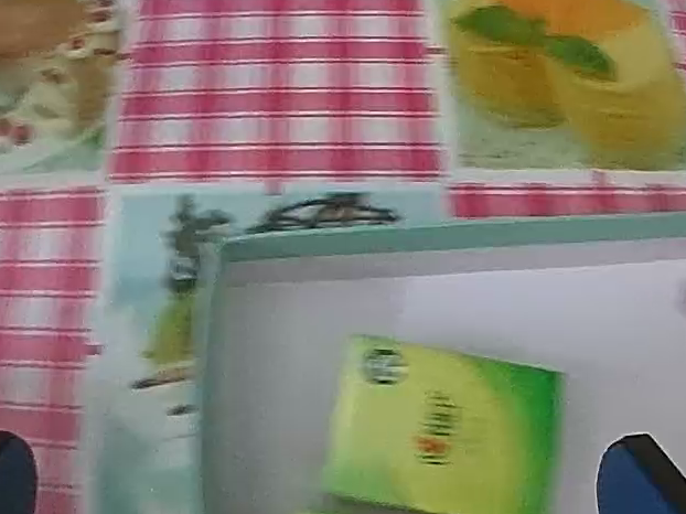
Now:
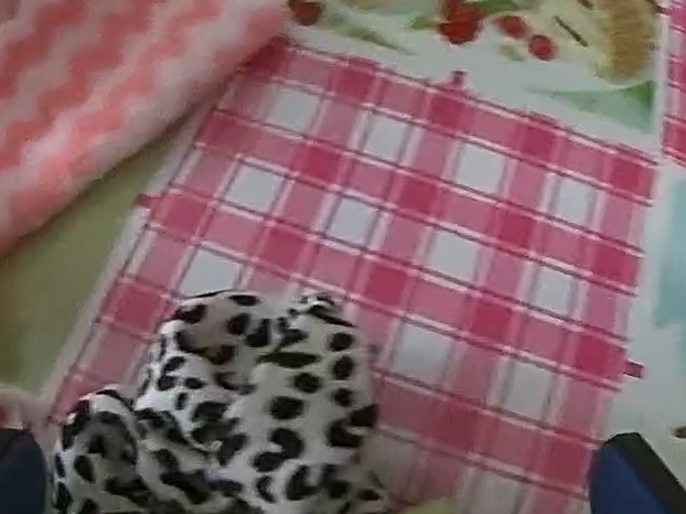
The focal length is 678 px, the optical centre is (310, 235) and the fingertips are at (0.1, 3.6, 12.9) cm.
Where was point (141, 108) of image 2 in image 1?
out of view
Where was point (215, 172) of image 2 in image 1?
out of view
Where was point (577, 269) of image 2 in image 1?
[51, 291]
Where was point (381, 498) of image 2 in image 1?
out of view
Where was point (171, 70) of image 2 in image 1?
out of view
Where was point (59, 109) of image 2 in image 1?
out of view
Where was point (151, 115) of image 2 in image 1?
out of view
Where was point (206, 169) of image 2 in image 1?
out of view
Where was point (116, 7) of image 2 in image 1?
out of view
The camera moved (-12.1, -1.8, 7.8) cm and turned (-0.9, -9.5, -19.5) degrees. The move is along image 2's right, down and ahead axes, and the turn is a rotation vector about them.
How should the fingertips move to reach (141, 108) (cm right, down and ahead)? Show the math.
Same point in image 1: out of view, so can't triangulate
Depth by eye ≈ 16.7 cm
Right of the camera ≈ -4.3 cm
Down from the camera ≈ -3.2 cm
From the fingertips = (right, down, depth) - fingertips = (-4.3, -3.2, 16.7) - (0.1, 3.6, 12.9) = (-4.4, -6.8, 3.8) cm
Between the fingers? no
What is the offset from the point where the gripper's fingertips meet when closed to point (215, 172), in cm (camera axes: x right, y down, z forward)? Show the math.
Same point in image 1: out of view, so can't triangulate
Depth by eye ≈ 17.1 cm
Right of the camera = (x - centre x) · depth / focal length = (215 - 310) · 17.1 / 678 = -2.4 cm
Down from the camera = (y - centre y) · depth / focal length = (172 - 235) · 17.1 / 678 = -1.6 cm
From the fingertips = (right, down, depth) - fingertips = (-2.4, -1.6, 17.1) - (0.1, 3.6, 12.9) = (-2.5, -5.2, 4.2) cm
Between the fingers? no
